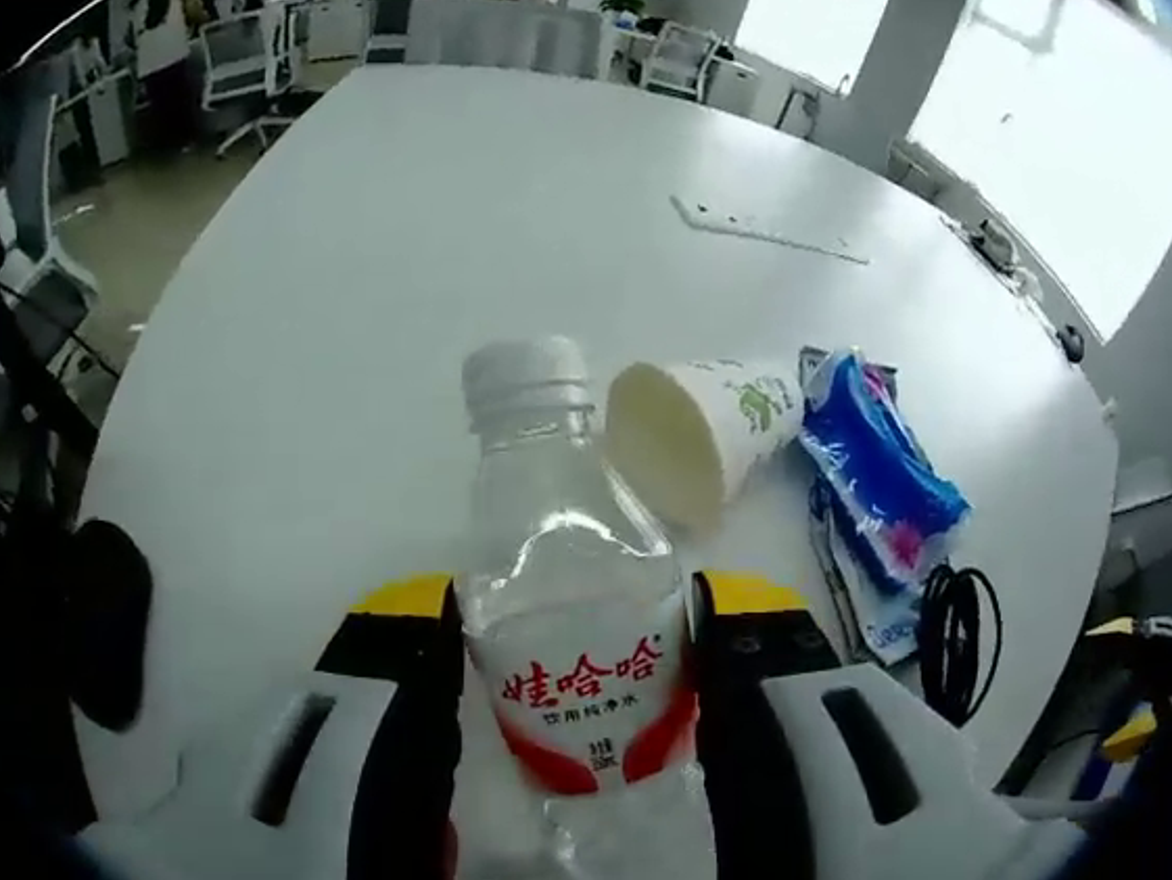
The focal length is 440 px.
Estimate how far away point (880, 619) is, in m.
0.163
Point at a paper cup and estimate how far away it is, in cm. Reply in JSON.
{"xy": [694, 427], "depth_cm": 16.3}
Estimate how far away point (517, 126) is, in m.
0.481
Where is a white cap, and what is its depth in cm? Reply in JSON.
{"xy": [535, 375], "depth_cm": 9.2}
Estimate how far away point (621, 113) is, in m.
0.612
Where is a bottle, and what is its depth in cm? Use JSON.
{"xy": [573, 607], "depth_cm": 7.8}
